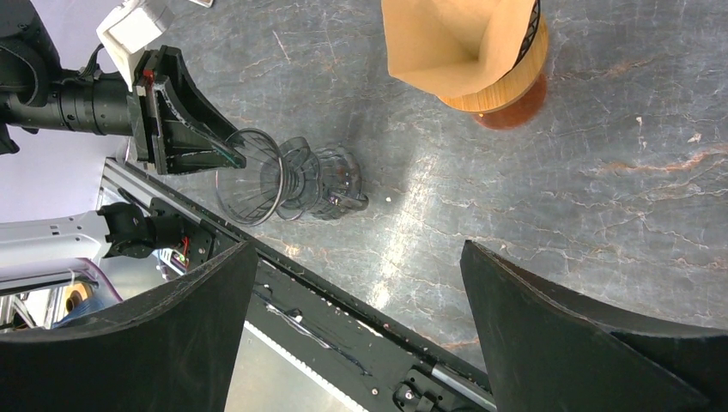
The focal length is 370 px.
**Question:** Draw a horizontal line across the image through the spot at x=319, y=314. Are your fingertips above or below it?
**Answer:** In the image, the fingertips are above the spot at x=319, y=314.

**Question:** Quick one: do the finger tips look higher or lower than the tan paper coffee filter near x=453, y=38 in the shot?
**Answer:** In the shot, the finger tips appear lower than the tan paper coffee filter near x=453, y=38.

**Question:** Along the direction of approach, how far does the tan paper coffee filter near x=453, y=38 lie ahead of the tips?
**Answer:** 8.6 in in the pointing direction.

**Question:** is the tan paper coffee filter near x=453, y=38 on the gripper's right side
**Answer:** yes

